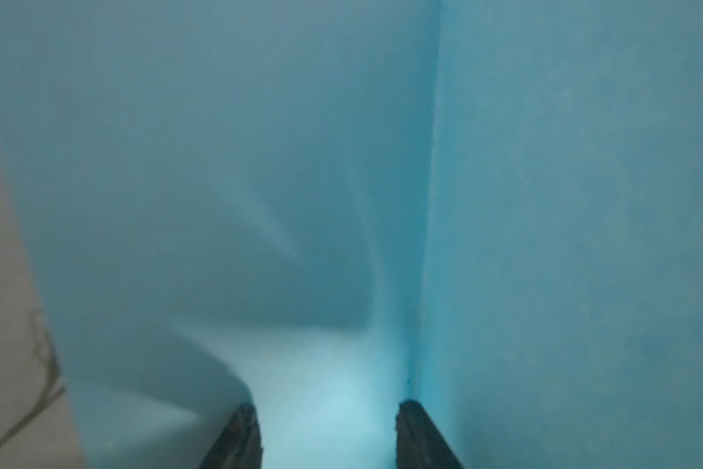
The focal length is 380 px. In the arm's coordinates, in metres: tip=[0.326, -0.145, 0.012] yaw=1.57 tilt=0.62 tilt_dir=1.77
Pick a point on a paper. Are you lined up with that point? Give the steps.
Paper: pixel (169, 91)
Where the gripper would land if it went straight down: (310, 403)
Offset right in the picture ≈ -0.023 m
Offset up in the picture ≈ 0.075 m
Picture right, in the arm's axes = (cos(yaw), sin(yaw)) = (cos(1.57), sin(1.57)) = (0.001, 1.000)
Picture up, in the arm's axes = (-sin(yaw), cos(yaw)) = (-1.000, 0.001)
Move = offset right × picture right + offset up × picture up = -0.023 × (0.001, 1.000) + 0.075 × (-1.000, 0.001) = (-0.075, -0.023) m
Target = tip + move = (0.326, -0.145) + (-0.075, -0.023) = (0.251, -0.168) m
Length of the move = √((-0.075)² + (-0.023)²) = 0.078 m
Lined up (within 0.02 m)? 0.078 ≥ 0.02, so no
